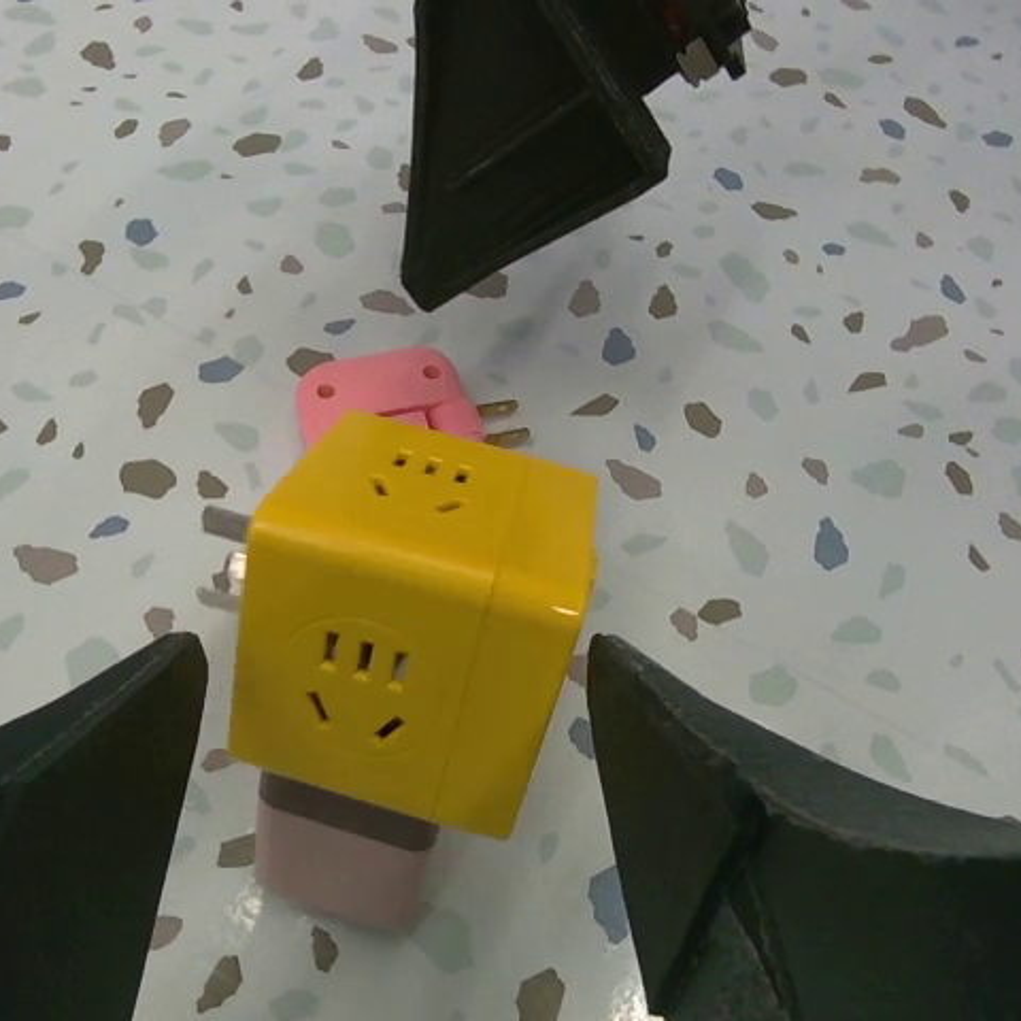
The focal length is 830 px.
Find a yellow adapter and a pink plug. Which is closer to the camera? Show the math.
Yellow adapter: pixel (422, 562), depth ~ 13.3 cm
Pink plug: pixel (413, 383), depth ~ 27.4 cm
Compare the depths: 13.3 < 27.4
Closer to the camera: yellow adapter
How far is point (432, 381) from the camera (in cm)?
27.5
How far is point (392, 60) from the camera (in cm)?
40.0
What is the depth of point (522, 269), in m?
0.329
